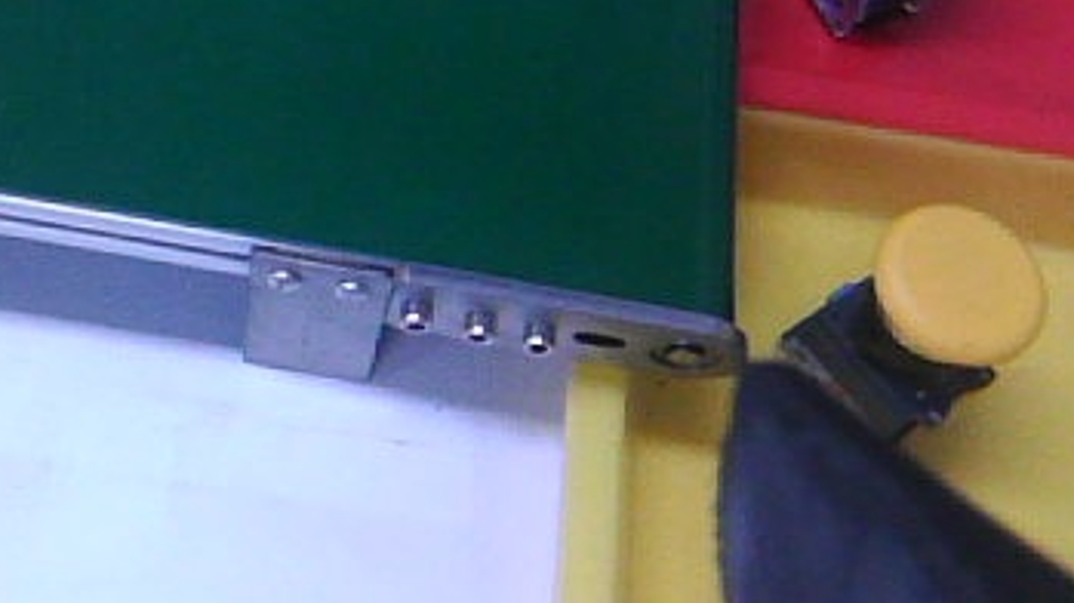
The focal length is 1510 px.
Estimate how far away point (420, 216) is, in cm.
34.7
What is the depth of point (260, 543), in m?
0.38
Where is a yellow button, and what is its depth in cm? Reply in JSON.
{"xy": [958, 284], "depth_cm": 33.8}
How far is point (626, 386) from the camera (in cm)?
37.2
